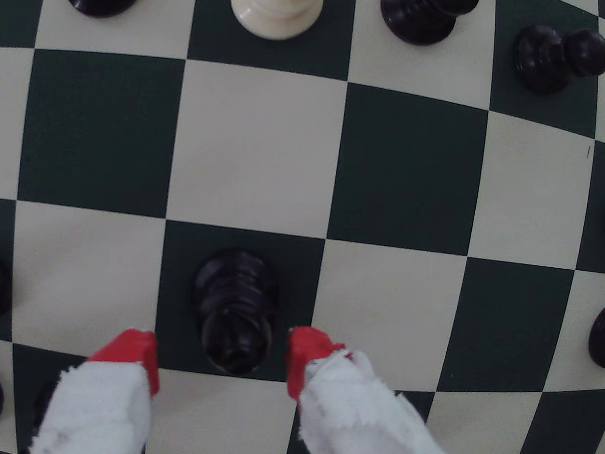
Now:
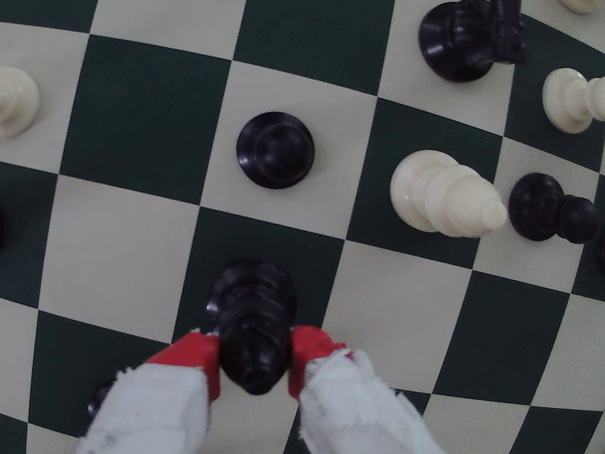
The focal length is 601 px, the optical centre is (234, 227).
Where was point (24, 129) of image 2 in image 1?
out of view
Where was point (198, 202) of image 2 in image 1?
[33, 46]
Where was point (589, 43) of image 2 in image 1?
out of view
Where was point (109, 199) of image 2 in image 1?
out of view
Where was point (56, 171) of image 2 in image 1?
out of view
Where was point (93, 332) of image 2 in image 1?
out of view
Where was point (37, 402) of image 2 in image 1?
out of view
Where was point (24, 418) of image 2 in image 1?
out of view
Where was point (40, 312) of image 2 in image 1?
out of view
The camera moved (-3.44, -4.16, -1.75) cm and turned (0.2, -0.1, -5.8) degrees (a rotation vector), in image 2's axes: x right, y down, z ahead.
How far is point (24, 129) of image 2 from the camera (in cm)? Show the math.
Match in image 1: out of view, so can't triangulate
Estimated depth ~ 14.3 cm
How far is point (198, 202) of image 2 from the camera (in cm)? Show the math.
Match in image 1: (33, 46)
Lens distortion: too large to triangulate
Estimated depth ~ 14.7 cm
